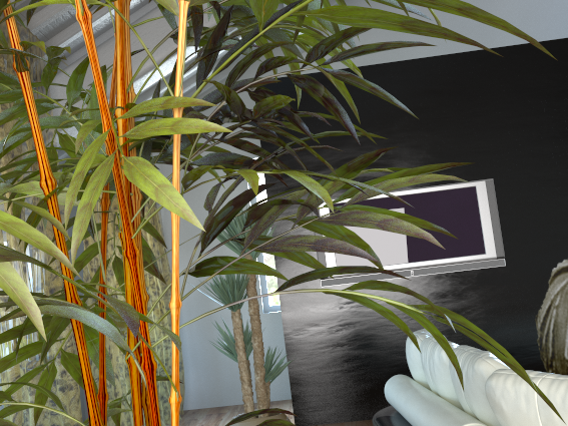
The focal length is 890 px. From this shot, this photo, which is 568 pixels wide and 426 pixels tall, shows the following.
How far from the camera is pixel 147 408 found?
3.70ft

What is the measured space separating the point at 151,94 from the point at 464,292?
3.05m

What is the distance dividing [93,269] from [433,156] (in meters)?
9.40

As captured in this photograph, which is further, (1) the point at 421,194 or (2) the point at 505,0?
(2) the point at 505,0

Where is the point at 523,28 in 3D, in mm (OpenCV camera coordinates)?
(2223, -1720, 8442)

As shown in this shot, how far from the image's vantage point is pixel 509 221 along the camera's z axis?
664 centimetres

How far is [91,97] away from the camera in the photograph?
1173 millimetres

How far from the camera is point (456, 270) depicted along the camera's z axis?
21.6ft

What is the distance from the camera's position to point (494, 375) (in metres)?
1.99

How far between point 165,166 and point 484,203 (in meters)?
3.19

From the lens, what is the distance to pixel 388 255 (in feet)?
21.6

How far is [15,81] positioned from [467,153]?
230 inches

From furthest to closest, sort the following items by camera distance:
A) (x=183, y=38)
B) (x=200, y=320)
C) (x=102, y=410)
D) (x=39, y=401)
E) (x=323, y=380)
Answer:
1. (x=200, y=320)
2. (x=323, y=380)
3. (x=39, y=401)
4. (x=102, y=410)
5. (x=183, y=38)

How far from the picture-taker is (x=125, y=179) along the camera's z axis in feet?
3.58

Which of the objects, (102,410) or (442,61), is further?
(442,61)

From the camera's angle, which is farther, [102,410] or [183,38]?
[102,410]

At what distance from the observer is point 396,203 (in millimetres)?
6621

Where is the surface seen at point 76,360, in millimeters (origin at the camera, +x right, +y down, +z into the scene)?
(-319, 227, 1352)

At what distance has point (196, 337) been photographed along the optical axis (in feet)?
27.2

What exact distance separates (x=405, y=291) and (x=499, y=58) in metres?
6.02

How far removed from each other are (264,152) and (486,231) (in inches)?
227

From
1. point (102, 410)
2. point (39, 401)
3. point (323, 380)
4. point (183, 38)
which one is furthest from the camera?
point (323, 380)

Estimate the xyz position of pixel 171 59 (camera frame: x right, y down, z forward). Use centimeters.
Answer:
(-67, -91, 525)
